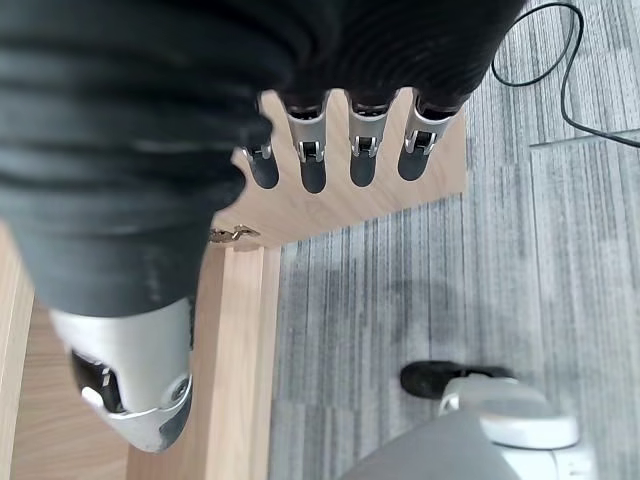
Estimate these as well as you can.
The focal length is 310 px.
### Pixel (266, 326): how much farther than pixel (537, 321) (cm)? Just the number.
13.3

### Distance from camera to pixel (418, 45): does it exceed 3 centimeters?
yes

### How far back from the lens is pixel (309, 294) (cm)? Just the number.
64.2

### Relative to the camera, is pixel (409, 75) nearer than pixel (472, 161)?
yes

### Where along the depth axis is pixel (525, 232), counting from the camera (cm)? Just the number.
51.1

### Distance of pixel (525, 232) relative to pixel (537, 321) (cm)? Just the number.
14.2

